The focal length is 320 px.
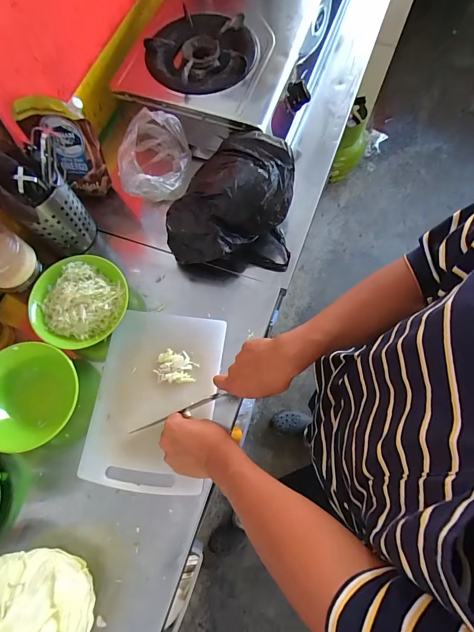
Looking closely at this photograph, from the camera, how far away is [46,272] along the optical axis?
0.587 meters

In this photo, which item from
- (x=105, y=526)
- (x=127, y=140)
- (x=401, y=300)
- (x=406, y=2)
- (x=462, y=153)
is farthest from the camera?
(x=462, y=153)

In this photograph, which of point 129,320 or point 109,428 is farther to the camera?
point 129,320

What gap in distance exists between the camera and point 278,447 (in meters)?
1.216

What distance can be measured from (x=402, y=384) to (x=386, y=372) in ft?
0.111

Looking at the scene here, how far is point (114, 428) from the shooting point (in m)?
0.540

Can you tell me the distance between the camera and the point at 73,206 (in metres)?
0.602

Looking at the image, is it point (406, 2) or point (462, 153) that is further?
point (462, 153)

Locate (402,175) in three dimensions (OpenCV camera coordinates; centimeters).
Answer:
(84.2, -70.3, 169.0)

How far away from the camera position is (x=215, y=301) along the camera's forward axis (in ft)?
2.061

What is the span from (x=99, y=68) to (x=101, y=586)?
964 mm

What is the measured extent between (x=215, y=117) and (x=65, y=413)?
1.987 feet

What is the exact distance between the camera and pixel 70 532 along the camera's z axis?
1.730ft

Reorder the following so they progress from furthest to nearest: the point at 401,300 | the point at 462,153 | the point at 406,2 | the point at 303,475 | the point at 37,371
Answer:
the point at 462,153, the point at 406,2, the point at 303,475, the point at 37,371, the point at 401,300

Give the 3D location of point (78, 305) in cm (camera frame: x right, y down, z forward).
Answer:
(-27.4, -1.5, 57.4)

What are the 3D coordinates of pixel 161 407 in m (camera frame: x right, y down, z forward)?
(-0.129, 0.160, 0.547)

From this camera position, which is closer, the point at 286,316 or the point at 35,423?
the point at 35,423

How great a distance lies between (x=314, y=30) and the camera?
75.4 cm

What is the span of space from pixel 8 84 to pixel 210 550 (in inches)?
52.97

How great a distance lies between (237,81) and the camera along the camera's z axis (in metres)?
0.678

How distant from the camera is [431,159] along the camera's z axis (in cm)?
173.8

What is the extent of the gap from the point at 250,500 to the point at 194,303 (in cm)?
37.5

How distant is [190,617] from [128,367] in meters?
1.052
